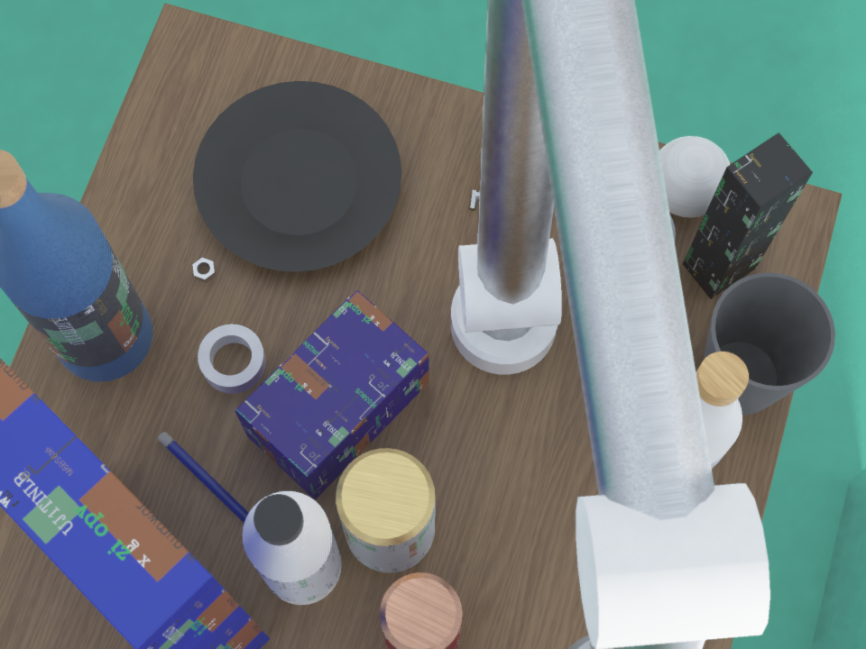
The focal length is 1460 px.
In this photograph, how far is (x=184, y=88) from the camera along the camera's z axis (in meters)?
1.20

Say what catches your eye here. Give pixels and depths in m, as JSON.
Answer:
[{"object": "bottle", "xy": [292, 547], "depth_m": 0.919}]

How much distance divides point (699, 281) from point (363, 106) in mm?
302

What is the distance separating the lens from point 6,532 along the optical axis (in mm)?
1080

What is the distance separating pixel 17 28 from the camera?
2.13m

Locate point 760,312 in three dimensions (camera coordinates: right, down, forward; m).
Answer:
(0.242, -0.009, 1.075)

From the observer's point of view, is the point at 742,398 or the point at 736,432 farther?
the point at 742,398

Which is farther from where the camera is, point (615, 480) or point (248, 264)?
point (248, 264)

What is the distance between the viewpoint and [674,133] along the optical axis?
2074mm

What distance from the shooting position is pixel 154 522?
785 mm

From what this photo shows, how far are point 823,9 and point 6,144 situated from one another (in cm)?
119.7

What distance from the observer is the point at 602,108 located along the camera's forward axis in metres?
0.60

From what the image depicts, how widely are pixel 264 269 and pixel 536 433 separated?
249 millimetres

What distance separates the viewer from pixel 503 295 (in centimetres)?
100.8

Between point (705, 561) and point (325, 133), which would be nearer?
point (705, 561)

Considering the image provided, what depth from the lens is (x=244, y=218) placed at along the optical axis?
115.2 centimetres

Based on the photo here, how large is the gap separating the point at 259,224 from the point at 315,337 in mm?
147

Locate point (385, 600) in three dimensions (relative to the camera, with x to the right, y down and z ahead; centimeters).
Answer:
(-3.0, 17.7, 93.3)
